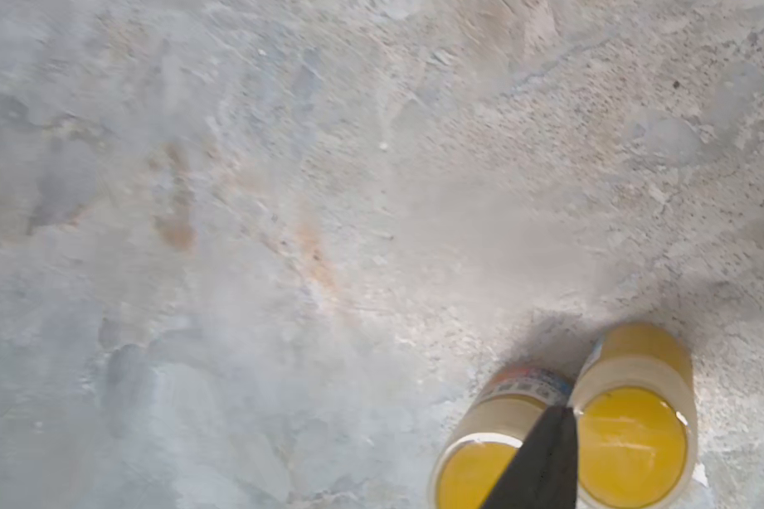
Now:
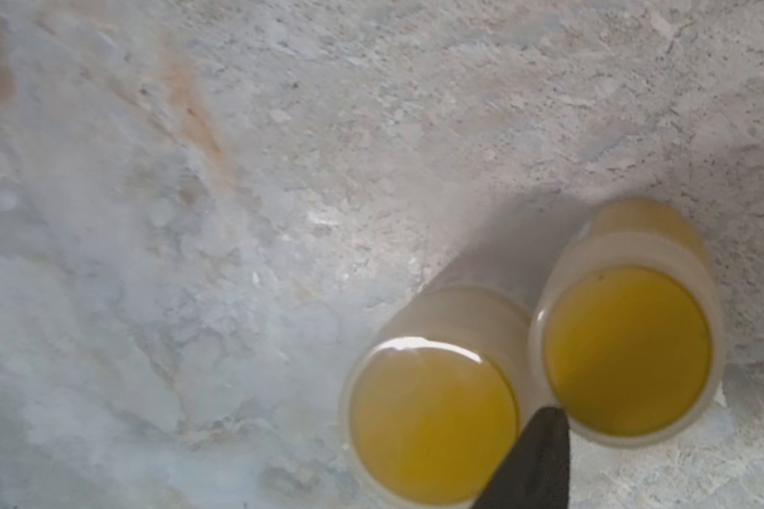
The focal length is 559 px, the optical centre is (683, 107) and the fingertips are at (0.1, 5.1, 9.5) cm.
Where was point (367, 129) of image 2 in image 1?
[441, 270]
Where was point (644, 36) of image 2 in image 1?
[644, 201]
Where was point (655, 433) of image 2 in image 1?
[651, 507]
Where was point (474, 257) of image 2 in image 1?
[518, 368]
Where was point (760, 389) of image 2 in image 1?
[734, 472]
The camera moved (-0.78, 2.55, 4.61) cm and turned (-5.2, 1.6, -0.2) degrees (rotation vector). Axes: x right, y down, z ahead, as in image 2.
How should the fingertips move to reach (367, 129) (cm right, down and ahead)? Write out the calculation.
In image 1: (441, 270)
Lens distortion: small, but non-square pixels can throw off triangulation
Estimated depth ≈ 12.2 cm
Right of the camera = (x − centre x) × depth ÷ focal length = (367 − 683) × 12.2 ÷ 559 = -6.9 cm
Down from the camera = (y − centre y) × depth ÷ focal length = (129 − 107) × 12.2 ÷ 559 = 0.5 cm
Offset = (right, down, depth) − fingertips = (-6.9, 0.5, 12.2) − (0.1, 5.1, 9.5) = (-7.0, -4.6, 2.7) cm
If I closed now, would that point be between the fingertips? no
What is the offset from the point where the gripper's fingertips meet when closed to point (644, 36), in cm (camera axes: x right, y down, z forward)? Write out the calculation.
In image 1: (644, 201)
Lens distortion: small, but non-square pixels can throw off triangulation
Estimated depth ≈ 12.2 cm
Right of the camera ≈ -0.8 cm
Down from the camera ≈ -1.4 cm
Offset = (right, down, depth) − fingertips = (-0.8, -1.4, 12.2) − (0.1, 5.1, 9.5) = (-0.9, -6.5, 2.7) cm
If I closed now, would that point be between the fingertips? no
